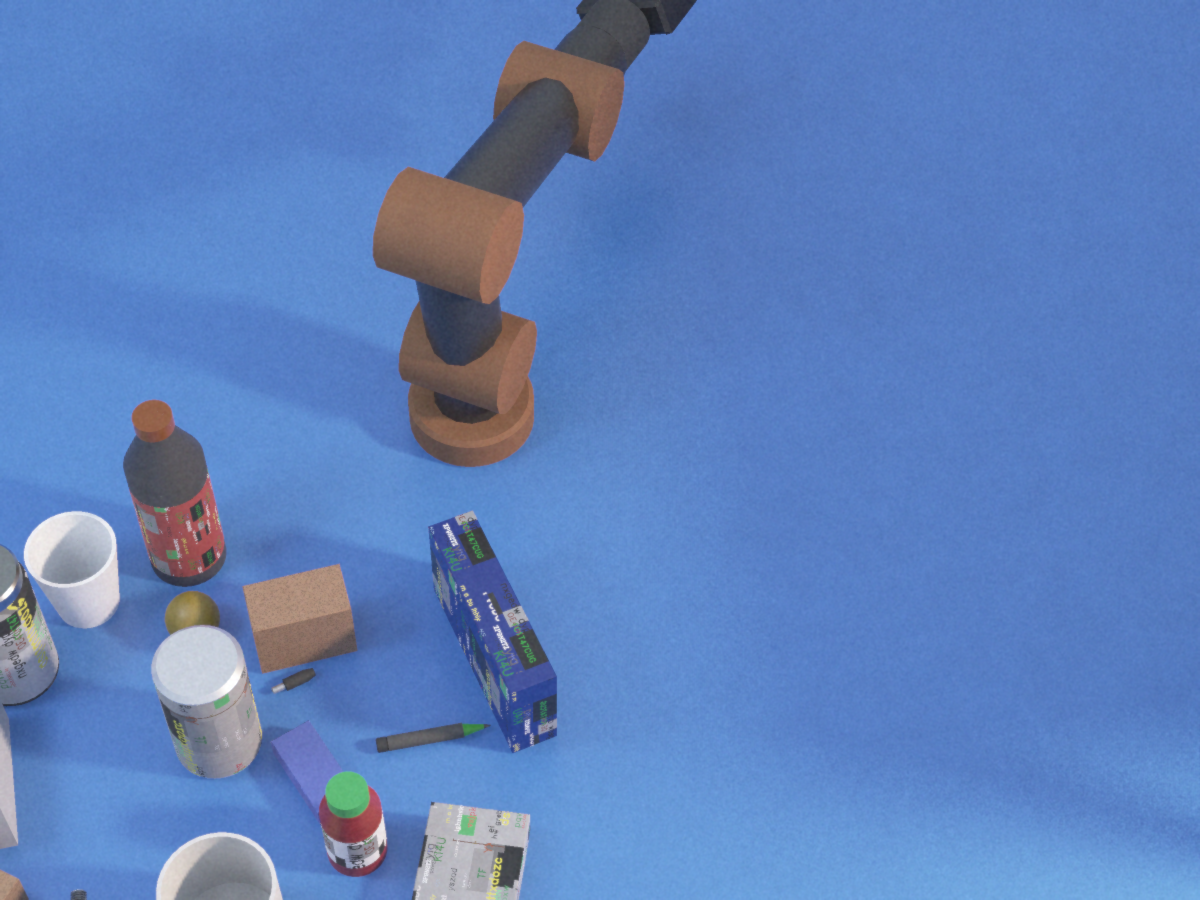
Question: What is the distance between the camera and pixel column 232, row 669?
Answer: 5 ft.

Question: is pixel column 993, row 67 further away than 10 ft from cam
Return a boolean.
Answer: False

Question: How far into the scene is the ball at pixel column 191, row 611, counting from the camera?
Answer: 5 ft.

Question: How far is the marker at pixel column 426, row 736 from where the picture was taken?
Answer: 5 ft.

Question: Out of pixel column 416, row 203 and pixel column 596, row 29, which is closer in?
Answer: Pixel column 416, row 203.

Question: How far off is the plug at pixel column 294, row 680 from whoever took this picture?
Answer: 5 ft.

Question: Give me the range from the camera to pixel column 7, row 865.
Answer: 5 ft.

